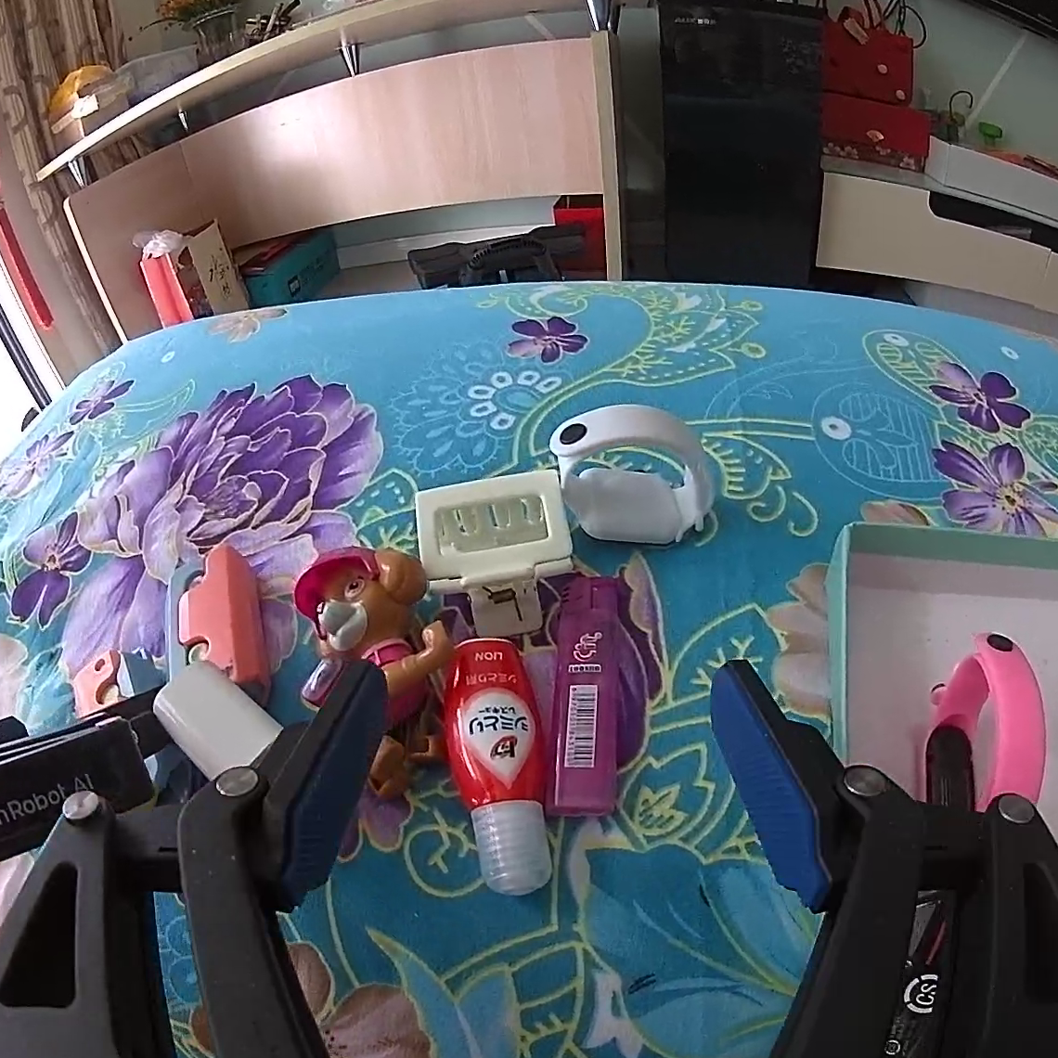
point-to-point distance the cream clip holder at pixel column 491, row 533–the purple case at pixel column 588, row 700 (cm)	6
farther of the red glue bottle at pixel column 496, row 741 and the pink wristband at pixel column 1001, row 709	red glue bottle
the white wristband at pixel column 630, row 477 - width (cm)	5
estimated depth of the white tube at pixel column 217, row 718 (cm)	13
farther from lens, the white wristband at pixel column 630, row 477 or the purple case at pixel column 588, row 700	white wristband
